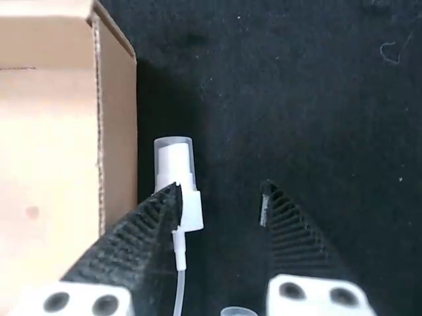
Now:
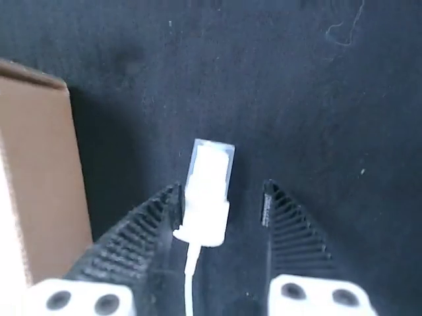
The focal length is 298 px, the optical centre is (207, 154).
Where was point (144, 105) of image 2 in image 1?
[200, 89]
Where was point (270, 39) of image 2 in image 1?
[327, 48]
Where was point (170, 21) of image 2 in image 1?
[239, 17]
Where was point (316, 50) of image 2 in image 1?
[367, 64]
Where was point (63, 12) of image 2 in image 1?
out of view
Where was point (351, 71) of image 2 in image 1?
[395, 87]
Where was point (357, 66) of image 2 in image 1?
[401, 84]
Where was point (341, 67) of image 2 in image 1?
[388, 83]
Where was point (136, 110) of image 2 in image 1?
[193, 93]
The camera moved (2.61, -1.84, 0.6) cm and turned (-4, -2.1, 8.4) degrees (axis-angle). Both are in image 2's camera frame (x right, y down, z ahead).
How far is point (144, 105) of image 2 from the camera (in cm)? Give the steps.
Match in image 1: (200, 89)
Lens distortion: small
Without the rotation = (200, 89) rotated by (4, 2.1, -8.4) degrees = (200, 68)
Disparity in x = 200 - 144 = 56 px
Pixels from centre = 200 - 207 = -7 px
Depth = (focal length · move right - pixels from centre · move ahead) / disparity = (298 · 2.61 - (-7) · 0.6) / 56 = (777.78 - (-4.2)) / 56 = 781.98 / 56 = 14.0 cm
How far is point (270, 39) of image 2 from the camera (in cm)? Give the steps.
Match in image 1: (327, 48)
Lens distortion: small
Without the rotation = (327, 48) rotated by (4, 2.1, -8.4) degrees = (325, 4)
Disparity in x = 325 - 270 = 55 px
Pixels from centre = 325 - 207 = 118 px
Depth = (focal length · move right - pixels from centre · move ahead) / disparity = (298 · 2.61 - 118 · 0.6) / 55 = (777.78 - 70.8) / 55 = 706.98 / 55 = 12.9 cm
